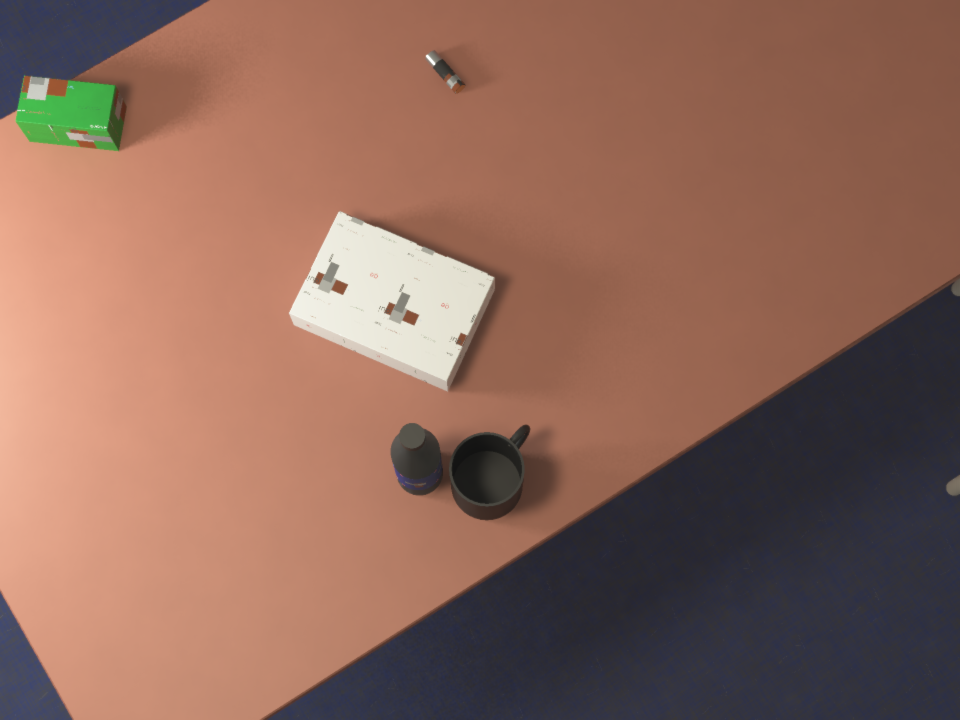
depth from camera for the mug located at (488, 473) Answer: 2.17 m
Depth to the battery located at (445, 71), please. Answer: 2.29 m
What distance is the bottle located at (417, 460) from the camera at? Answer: 2.00 m
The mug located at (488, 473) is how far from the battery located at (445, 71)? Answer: 0.55 m
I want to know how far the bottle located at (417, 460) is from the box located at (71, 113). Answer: 0.67 m
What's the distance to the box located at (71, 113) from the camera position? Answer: 2.22 m
